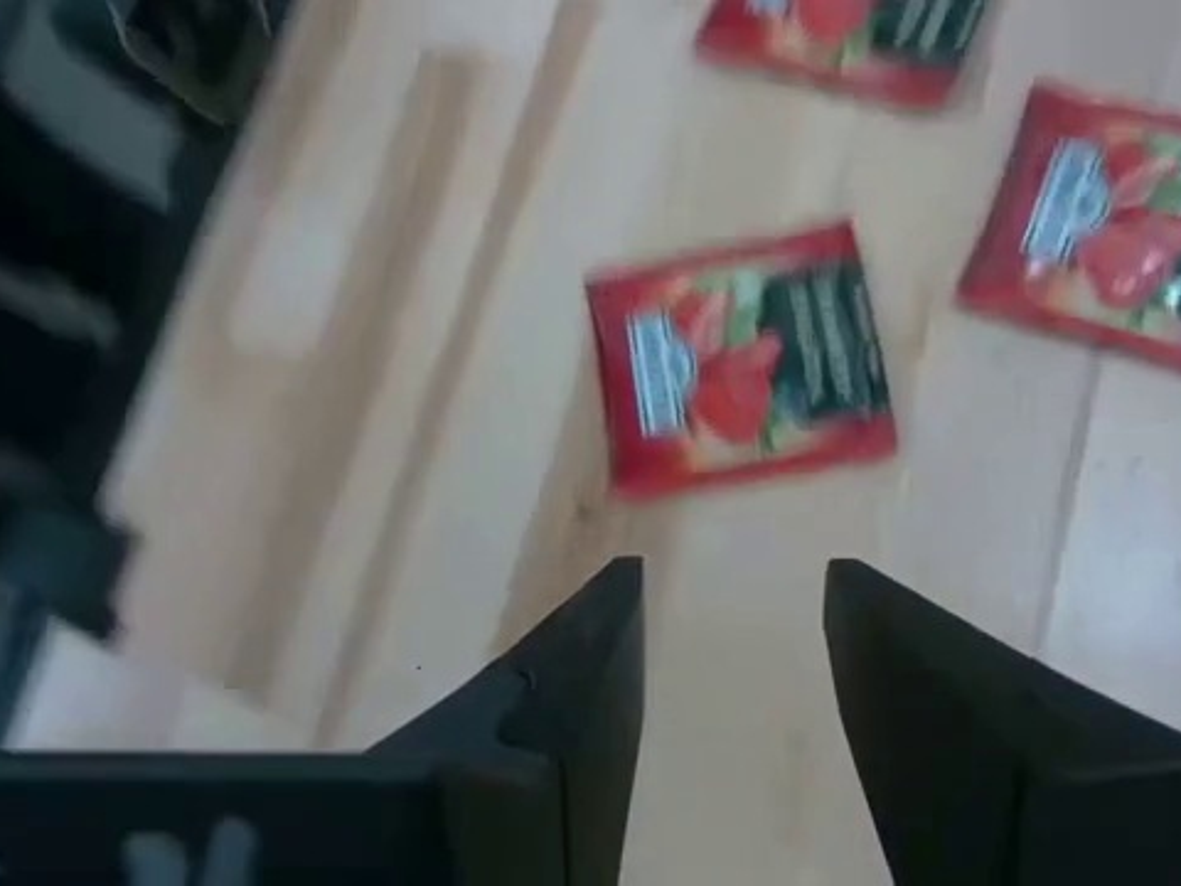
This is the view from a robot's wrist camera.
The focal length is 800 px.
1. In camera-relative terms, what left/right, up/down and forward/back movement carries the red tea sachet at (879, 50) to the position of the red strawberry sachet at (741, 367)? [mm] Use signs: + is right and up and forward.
-40, -91, -12
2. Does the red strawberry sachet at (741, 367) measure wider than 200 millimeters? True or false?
false
